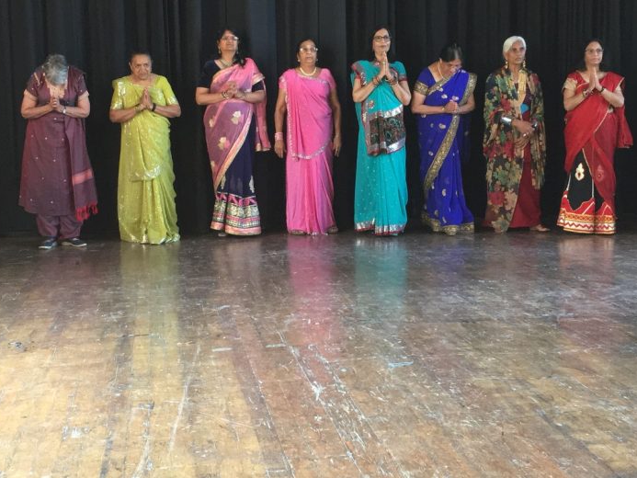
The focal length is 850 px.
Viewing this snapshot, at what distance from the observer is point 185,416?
8.23ft

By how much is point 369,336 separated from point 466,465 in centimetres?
122

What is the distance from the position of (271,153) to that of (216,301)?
259 cm

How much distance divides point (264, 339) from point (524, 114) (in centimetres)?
340

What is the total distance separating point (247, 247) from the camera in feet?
18.3

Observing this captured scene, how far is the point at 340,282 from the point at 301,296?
1.21ft

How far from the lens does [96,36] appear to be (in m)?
6.15

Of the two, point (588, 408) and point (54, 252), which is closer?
point (588, 408)

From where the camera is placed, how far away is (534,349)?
315 cm

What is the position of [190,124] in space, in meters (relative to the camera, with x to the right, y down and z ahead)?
(-0.95, -0.85, 6.31)

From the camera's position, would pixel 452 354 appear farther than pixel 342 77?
No

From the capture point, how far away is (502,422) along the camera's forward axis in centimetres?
245

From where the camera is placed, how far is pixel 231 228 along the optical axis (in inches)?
236

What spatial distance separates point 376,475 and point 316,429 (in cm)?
33

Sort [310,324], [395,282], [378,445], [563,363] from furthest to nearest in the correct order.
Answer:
1. [395,282]
2. [310,324]
3. [563,363]
4. [378,445]

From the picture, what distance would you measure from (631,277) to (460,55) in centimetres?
230

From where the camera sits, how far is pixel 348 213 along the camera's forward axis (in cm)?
655

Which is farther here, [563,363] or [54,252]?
[54,252]

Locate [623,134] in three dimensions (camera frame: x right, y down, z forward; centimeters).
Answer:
(213, -73, 592)

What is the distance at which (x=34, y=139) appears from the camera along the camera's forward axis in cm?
563

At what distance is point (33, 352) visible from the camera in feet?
10.5

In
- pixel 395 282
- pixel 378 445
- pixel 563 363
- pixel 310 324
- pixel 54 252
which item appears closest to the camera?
pixel 378 445

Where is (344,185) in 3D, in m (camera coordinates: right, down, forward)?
(0.20, -0.41, 6.50)
